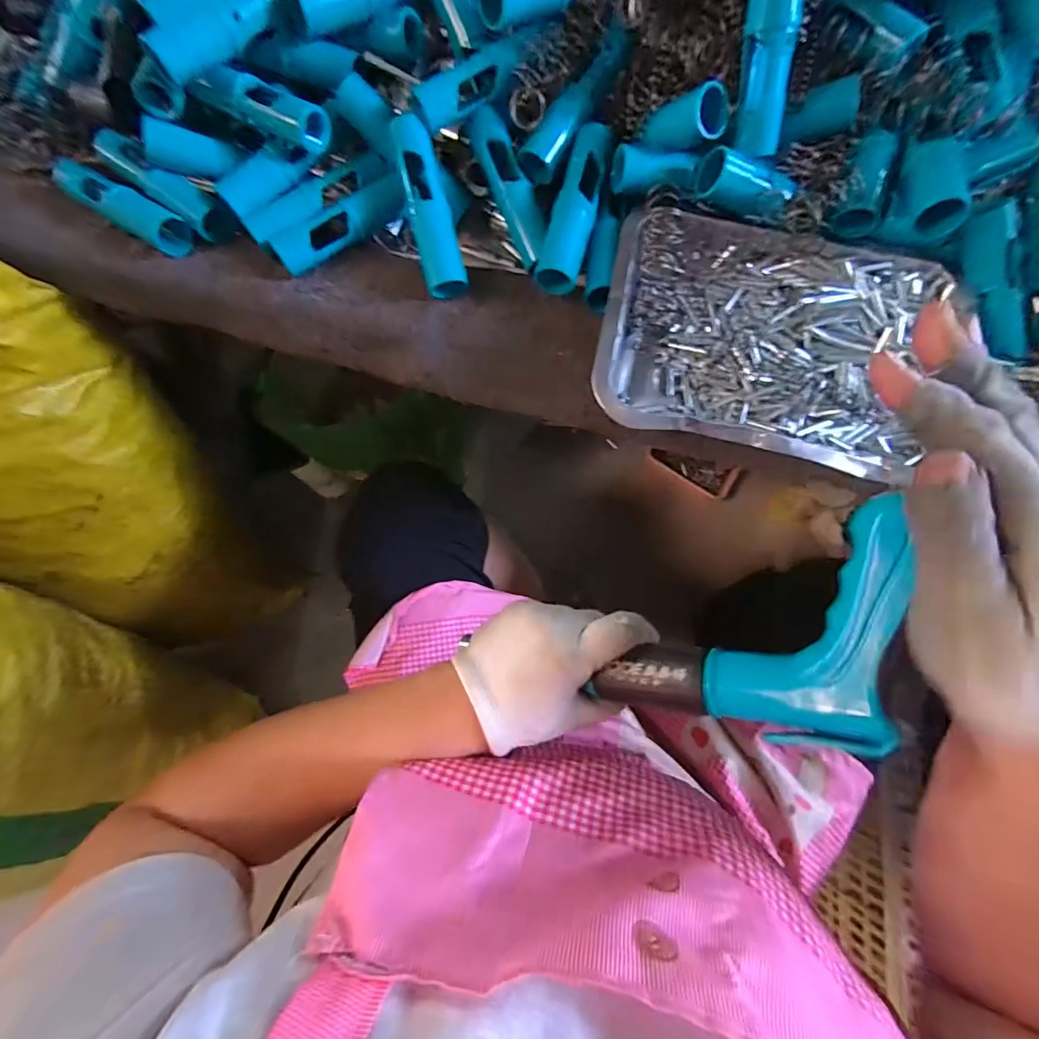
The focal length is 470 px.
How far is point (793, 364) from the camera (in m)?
0.32
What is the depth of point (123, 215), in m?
0.37
